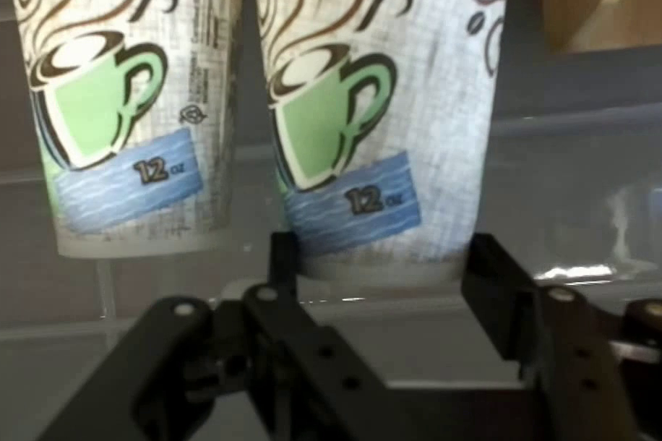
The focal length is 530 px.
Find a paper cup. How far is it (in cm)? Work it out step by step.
Position in the image: (129, 3)
Endpoints: (32, 98), (233, 98)
Size in the image = 233 - 32 = 201 px
Actual size: about 6.2 cm
Depth = focal length * actual size / size in the image = 530 * 6.2 / 201 = 16.3 cm
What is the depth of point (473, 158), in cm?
14.2
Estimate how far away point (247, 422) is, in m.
0.34
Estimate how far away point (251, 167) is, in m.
0.33
